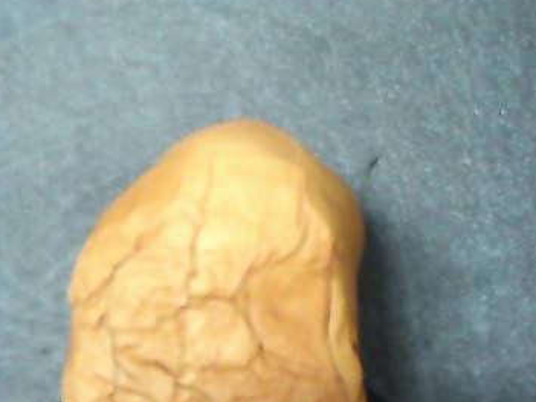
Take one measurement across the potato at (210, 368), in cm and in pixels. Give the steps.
Real size ≈ 4.2 cm
Edges: (64, 368), (361, 368)
Apparent size = 361 − 64 = 297 px
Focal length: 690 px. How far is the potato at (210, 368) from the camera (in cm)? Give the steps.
Depth = focal length × real size ÷ apparent size = 690 × 4.2 ÷ 297 = 9.8 cm
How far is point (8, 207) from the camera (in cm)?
15.4
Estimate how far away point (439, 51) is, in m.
0.154
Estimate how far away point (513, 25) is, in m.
0.155
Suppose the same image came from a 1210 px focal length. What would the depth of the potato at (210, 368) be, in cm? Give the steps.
Depth = focal length × real size ÷ apparent size = 1210 × 4.2 ÷ 297 = 17.1 cm
